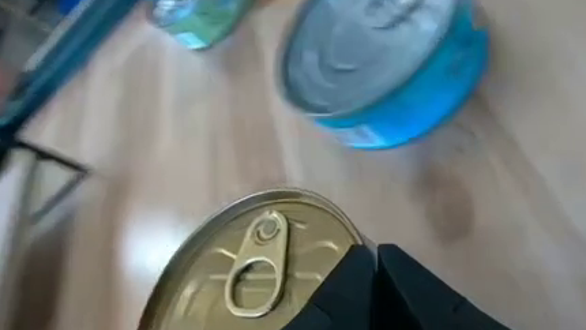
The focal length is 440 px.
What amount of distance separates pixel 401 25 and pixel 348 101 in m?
0.034

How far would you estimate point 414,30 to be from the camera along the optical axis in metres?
0.156

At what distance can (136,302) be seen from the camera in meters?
0.257

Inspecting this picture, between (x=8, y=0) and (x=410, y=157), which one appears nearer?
(x=410, y=157)

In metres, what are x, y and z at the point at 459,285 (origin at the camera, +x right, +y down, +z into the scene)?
(0.054, 0.039, 0.136)

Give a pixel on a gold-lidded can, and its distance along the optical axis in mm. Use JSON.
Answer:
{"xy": [254, 299], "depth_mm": 127}

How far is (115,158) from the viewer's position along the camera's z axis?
365 mm

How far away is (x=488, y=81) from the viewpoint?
16.2 cm

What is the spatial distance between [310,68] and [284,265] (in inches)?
3.61

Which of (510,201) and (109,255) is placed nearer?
(510,201)

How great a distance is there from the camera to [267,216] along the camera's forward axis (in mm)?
139

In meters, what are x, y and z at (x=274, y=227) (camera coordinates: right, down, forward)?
(-0.005, 0.019, 0.136)

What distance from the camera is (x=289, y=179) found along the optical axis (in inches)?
8.41

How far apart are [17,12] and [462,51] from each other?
586.4 cm

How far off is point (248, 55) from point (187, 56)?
8.4cm

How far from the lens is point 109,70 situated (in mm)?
469

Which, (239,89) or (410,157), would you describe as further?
(239,89)

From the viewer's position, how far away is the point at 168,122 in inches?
12.95
